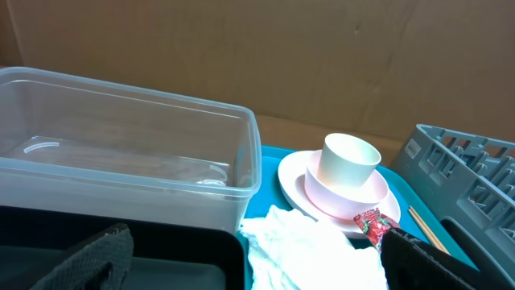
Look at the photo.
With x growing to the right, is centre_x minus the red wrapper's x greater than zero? No
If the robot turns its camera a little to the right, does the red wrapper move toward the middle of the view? Yes
